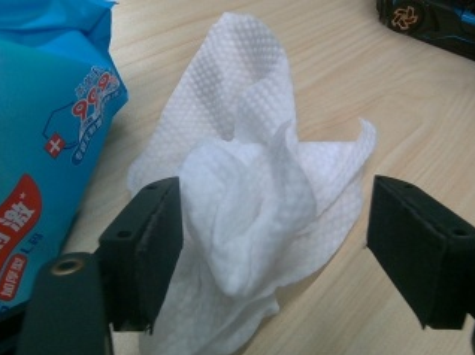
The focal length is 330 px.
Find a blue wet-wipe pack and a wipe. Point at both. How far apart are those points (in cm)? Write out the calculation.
Blue wet-wipe pack: pixel (27, 91), depth: about 9.1 cm
Wipe: pixel (272, 185), depth: about 8.9 cm
Offset across the image: about 7.4 cm
Depth offset = 9.1 - 8.9 = 0.2 cm
Straight-line distance = sqrt(offset across the image^2 + depth offset^2) = sqrt(7.4^2 + 0.2^2) = 7.4 cm
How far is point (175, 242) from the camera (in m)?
0.087
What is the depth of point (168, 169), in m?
0.128
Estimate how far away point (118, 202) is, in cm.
13.3
